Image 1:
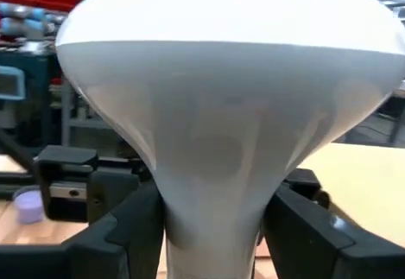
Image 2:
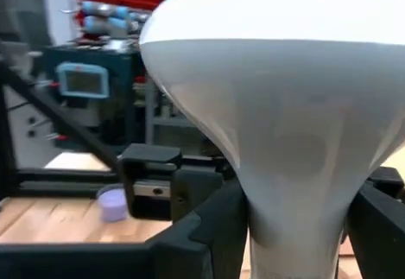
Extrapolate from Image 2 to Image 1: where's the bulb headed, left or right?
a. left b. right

a

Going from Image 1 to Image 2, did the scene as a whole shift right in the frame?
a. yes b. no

a

